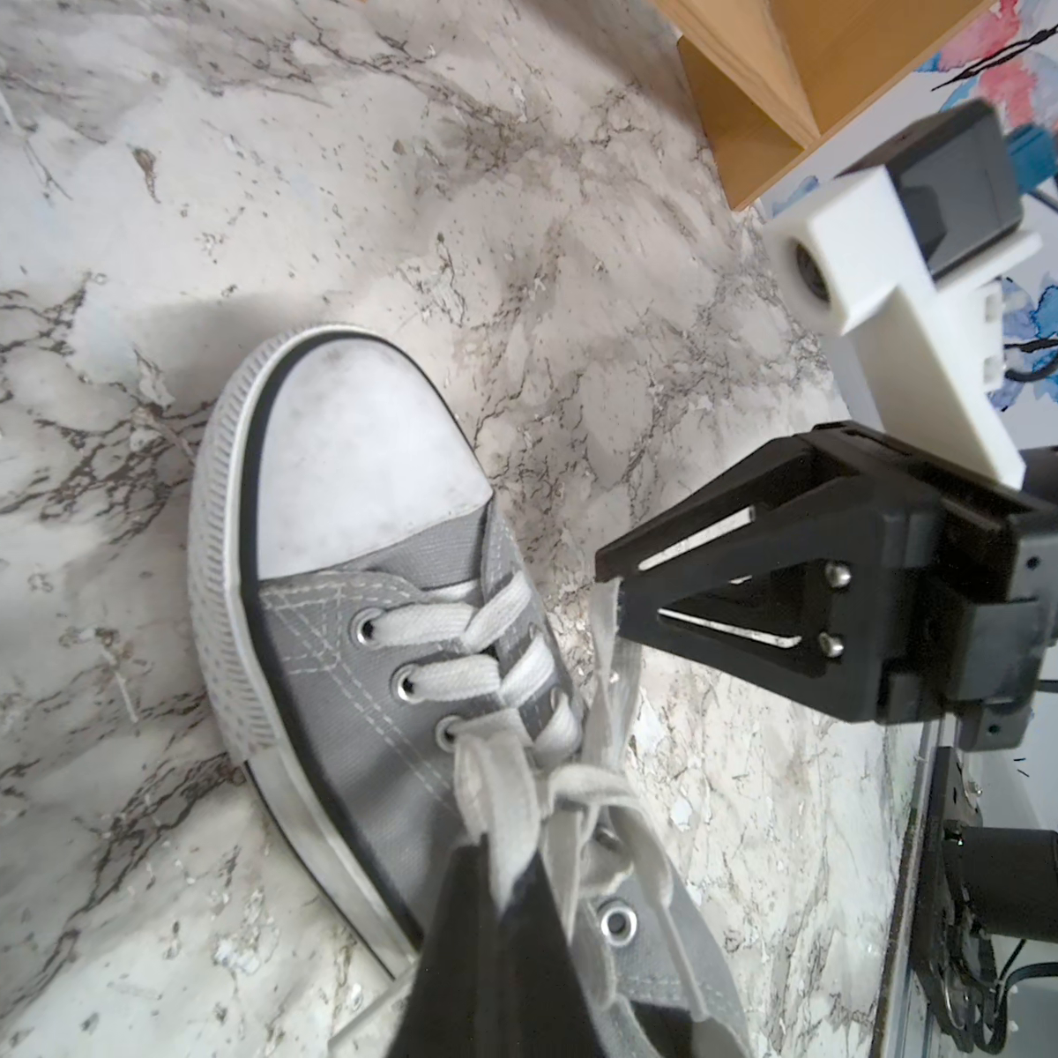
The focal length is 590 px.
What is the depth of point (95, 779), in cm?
12.4
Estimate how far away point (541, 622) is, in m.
0.16
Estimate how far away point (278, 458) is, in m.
0.13
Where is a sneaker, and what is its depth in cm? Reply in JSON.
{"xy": [377, 648], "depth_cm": 13.5}
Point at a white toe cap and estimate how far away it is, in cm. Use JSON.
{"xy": [366, 472], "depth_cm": 13.7}
